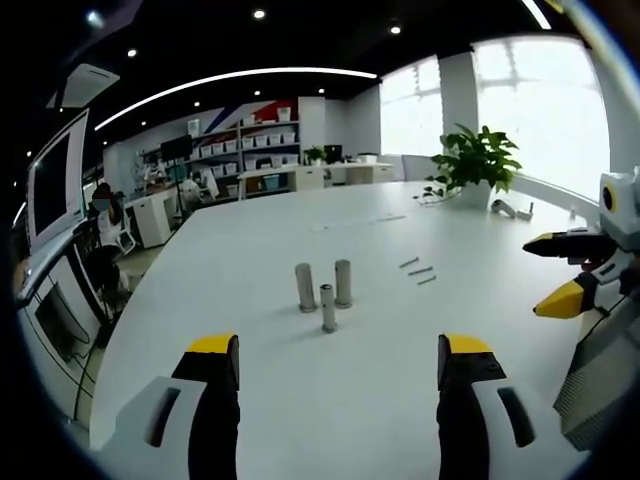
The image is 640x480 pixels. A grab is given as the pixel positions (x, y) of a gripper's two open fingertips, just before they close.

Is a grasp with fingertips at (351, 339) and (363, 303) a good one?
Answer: No

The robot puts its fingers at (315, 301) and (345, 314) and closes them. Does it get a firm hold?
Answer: Yes

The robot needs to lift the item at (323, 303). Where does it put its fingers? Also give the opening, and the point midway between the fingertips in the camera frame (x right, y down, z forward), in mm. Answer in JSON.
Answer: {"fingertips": [[305, 306], [352, 310]], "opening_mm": 54, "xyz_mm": [-6, 72, 230]}

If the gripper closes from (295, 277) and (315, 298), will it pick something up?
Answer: Yes

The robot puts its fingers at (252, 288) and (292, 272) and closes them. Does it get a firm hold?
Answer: No

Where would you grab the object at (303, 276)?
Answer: [[289, 289], [320, 285]]

